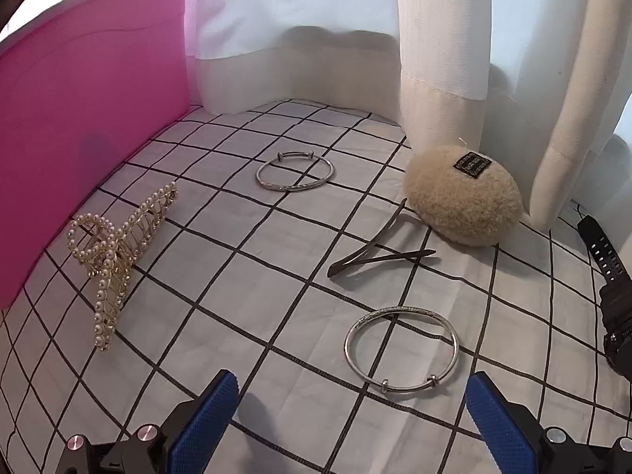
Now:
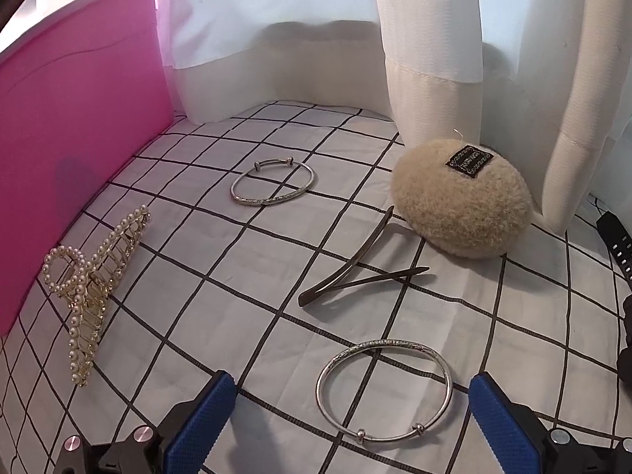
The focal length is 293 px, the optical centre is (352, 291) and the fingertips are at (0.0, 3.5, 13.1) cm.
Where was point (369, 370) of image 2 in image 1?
[388, 331]
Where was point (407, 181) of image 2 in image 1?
[420, 179]
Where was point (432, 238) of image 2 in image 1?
[439, 227]
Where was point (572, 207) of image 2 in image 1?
[556, 210]
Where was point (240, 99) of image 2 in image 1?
[257, 94]
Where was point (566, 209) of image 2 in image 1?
[550, 211]
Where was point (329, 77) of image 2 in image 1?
[344, 82]
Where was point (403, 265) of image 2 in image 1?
[414, 247]
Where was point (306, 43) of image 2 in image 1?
[326, 49]
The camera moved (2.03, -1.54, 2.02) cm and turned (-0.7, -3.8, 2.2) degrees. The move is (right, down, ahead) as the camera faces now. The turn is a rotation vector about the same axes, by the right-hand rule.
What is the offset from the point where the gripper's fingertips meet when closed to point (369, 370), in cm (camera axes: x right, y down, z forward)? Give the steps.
Match in image 1: (388, 331)
Lens distortion: small
Without the rotation = (388, 331) rotated by (0.7, 3.8, -2.2) degrees = (409, 326)
Parallax in y = 326 - 370 = -44 px
Pixels from centre = 326 - 291 = 35 px
Depth = (focal length × move down - pixels from centre × move ahead) / parallax = (293 × (-1.54) - 35 × 2.02) / (-44) = (-451.22 - 70.7) / (-44) = -521.92 / (-44) = 11.9 cm
Right of the camera = (x - centre x) × depth / focal length = (369 - 352) × 11.9 / 293 = 0.7 cm
Down from the camera = (y - centre y) × depth / focal length = (370 - 291) × 11.9 / 293 = 3.2 cm
From the fingertips = (right, down, depth) - fingertips = (0.7, 3.2, 11.9) - (0.0, 3.5, 13.1) = (0.7, -0.3, -1.2) cm
Would closing now pinch that exact spot? yes
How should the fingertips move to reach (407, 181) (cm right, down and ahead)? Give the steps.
Match in image 1: (420, 179)
Lens distortion: small
Without the rotation = (420, 179) rotated by (0.7, 3.8, -2.2) degrees = (437, 170)
Parallax in x = 437 - 407 = 30 px
Pixels from centre = 437 - 352 = 85 px
Depth = (focal length × move right - pixels from centre × move ahead) / parallax = (293 × 2.03 - 85 × 2.02) / 30 = (594.79 - 171.7) / 30 = 423.09 / 30 = 14.1 cm
Right of the camera ≈ 2.8 cm
Down from the camera ≈ -5.6 cm
From the fingertips = (right, down, depth) - fingertips = (2.8, -5.6, 14.1) - (0.0, 3.5, 13.1) = (2.8, -9.1, 1.0) cm
Would closing now pinch that exact spot? no
